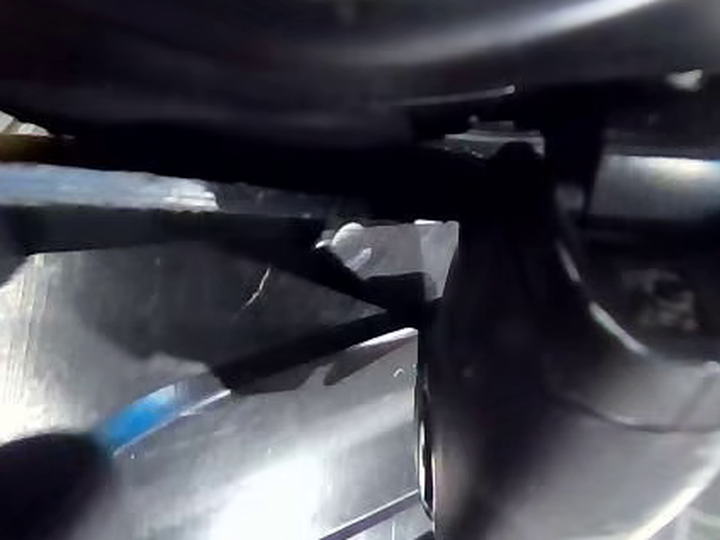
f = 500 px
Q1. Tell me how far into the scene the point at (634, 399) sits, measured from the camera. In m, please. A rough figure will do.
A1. I'd estimate 0.06 metres.

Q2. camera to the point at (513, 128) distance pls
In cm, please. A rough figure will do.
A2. It's 7 centimetres away.

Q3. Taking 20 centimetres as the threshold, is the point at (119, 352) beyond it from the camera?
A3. No

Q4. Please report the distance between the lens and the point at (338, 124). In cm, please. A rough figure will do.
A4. The point at (338, 124) sits about 6 centimetres away.

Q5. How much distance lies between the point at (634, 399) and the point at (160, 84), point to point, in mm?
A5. Around 63 millimetres.

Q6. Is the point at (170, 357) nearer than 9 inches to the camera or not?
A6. Yes

